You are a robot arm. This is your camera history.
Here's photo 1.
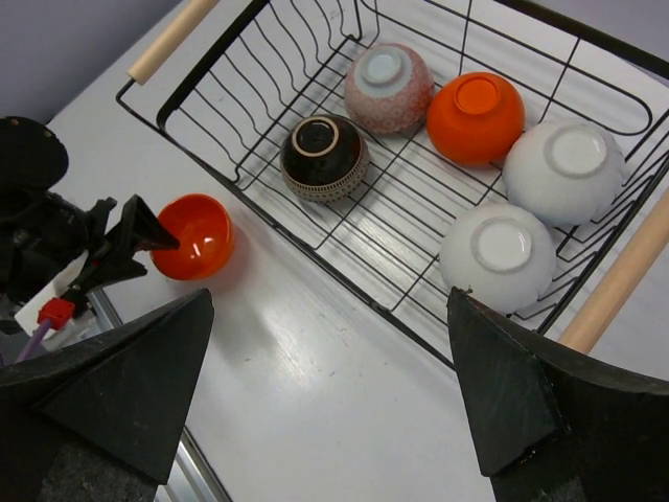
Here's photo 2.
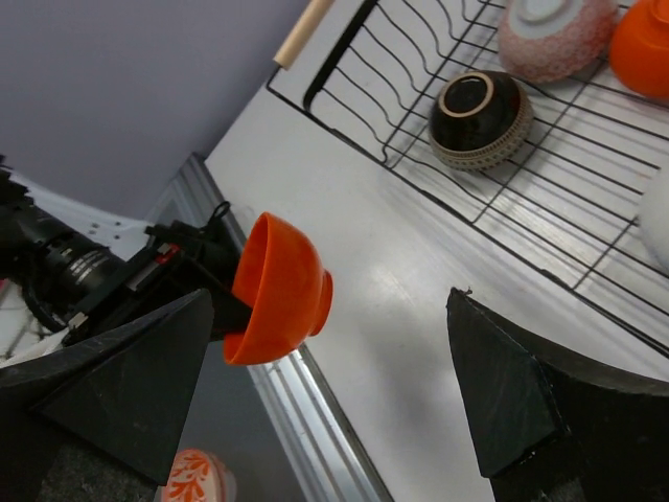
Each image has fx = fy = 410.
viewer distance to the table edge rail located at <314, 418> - 51.8 cm
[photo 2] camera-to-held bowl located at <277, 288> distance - 26.2 cm
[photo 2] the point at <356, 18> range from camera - 43.4 cm
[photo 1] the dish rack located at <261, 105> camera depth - 59.7 cm
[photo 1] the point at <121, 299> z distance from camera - 56.9 cm
